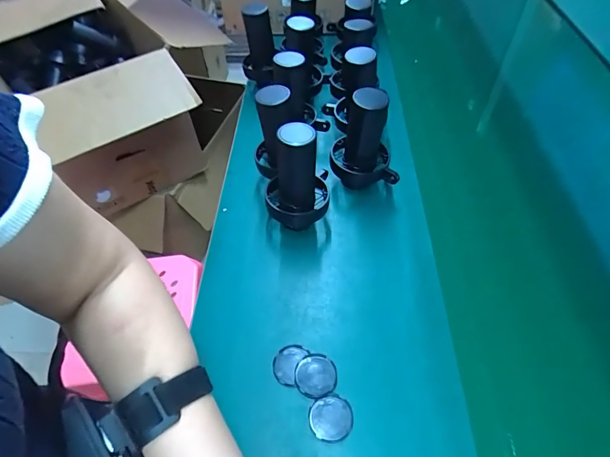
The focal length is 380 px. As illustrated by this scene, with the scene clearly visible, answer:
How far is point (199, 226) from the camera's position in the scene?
4.012ft

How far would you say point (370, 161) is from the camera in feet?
2.095

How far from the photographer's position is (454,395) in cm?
46.5

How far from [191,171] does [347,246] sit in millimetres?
811

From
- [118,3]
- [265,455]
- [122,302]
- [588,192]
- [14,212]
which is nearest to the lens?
[14,212]

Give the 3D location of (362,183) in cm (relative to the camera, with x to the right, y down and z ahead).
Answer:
(9.7, -7.7, 64.3)

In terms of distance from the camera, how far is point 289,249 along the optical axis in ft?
1.972

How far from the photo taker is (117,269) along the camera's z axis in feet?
0.904

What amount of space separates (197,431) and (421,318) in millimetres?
350

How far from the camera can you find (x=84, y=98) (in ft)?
2.670

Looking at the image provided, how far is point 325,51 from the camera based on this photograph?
2.844 feet

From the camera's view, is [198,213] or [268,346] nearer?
[268,346]

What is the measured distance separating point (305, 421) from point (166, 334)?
0.780 feet

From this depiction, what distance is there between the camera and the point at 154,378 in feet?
0.881

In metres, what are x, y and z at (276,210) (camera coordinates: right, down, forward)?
(-0.043, -0.026, 0.562)

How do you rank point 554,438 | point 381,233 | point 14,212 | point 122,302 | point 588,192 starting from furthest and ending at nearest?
point 588,192 > point 554,438 > point 381,233 > point 122,302 > point 14,212

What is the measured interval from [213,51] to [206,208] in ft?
4.187

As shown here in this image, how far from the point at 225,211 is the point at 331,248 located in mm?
198

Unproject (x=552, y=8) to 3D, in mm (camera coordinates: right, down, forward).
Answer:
(1032, -917, 1588)

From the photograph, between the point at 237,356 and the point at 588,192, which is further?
the point at 588,192

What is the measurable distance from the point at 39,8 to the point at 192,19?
1.837ft

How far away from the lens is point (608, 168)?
5.736 feet

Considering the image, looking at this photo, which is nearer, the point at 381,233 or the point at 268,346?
the point at 268,346
